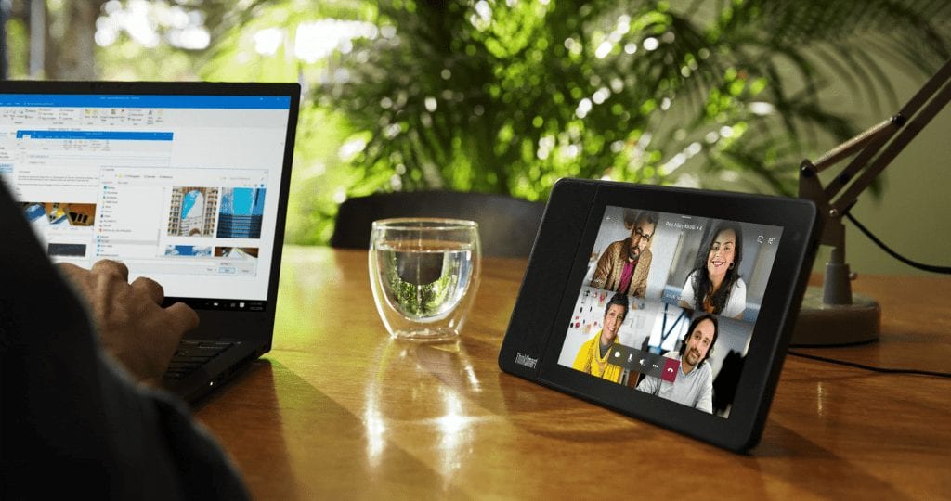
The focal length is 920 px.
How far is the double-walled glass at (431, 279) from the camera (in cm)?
100.2
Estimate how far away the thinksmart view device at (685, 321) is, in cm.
72.6
